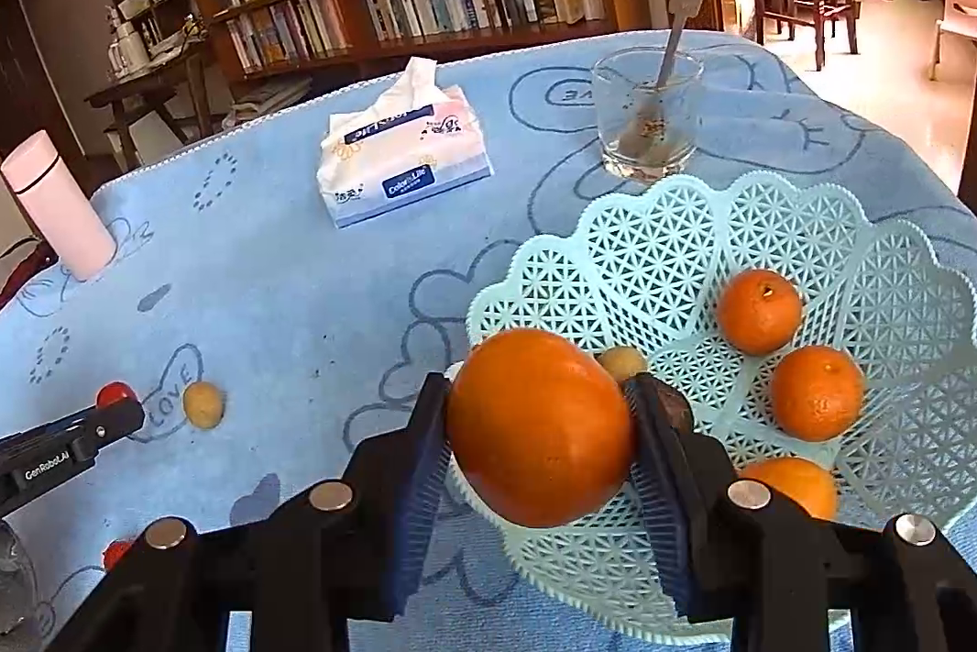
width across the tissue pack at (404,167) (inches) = 4.8
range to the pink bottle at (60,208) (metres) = 0.418
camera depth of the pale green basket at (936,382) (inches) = 7.0
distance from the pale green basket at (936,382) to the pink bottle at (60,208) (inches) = 27.0
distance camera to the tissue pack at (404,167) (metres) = 0.397
